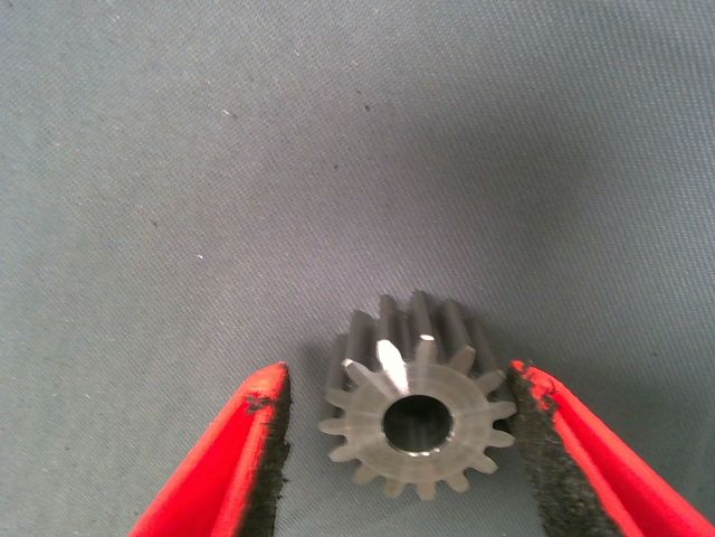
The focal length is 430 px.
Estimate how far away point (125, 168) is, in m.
0.100
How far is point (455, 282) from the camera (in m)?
0.107
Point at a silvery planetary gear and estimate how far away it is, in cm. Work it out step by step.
Location: (416, 377)
Endpoints: (329, 380), (512, 413)
Size in pixels = sqrt((512 - 329)**2 + (413 - 380)**2) = 186 px
Physical size ~ 3.7 cm
Distance from the camera = focal length * physical size / size in pixels = 430 * 3.7 / 186 = 8.6 cm
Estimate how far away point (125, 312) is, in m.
0.112
